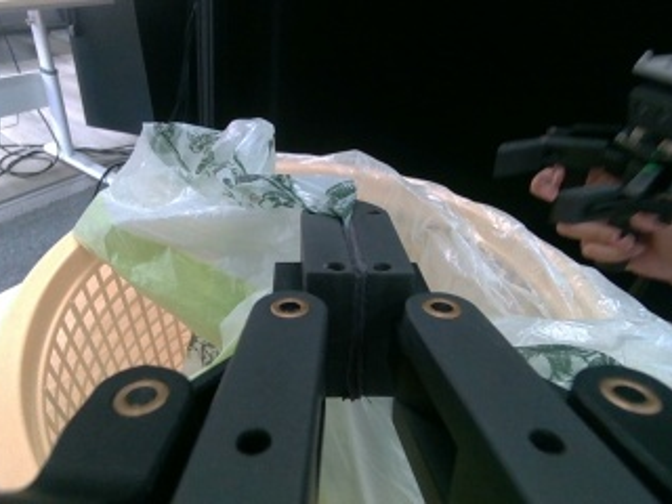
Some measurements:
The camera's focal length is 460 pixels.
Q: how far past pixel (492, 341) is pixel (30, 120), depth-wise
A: 2.231 m.
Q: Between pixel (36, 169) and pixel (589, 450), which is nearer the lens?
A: Pixel (589, 450).
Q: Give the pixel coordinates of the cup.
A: Can't see any cup.
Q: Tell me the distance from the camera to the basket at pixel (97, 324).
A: 0.236 m.
